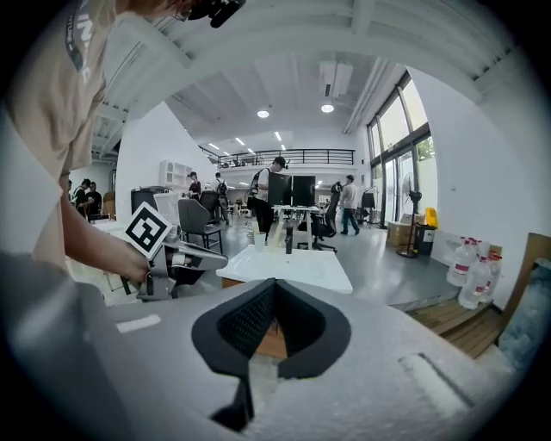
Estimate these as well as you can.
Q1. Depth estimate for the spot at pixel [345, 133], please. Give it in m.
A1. 5.05 m

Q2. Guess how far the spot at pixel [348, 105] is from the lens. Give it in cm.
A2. 384 cm

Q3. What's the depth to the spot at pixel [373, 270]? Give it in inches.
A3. 53 in

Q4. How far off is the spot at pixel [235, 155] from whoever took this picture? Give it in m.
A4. 6.32 m

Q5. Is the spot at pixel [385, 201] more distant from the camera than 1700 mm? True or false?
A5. True

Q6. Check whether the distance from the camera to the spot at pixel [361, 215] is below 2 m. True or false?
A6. False

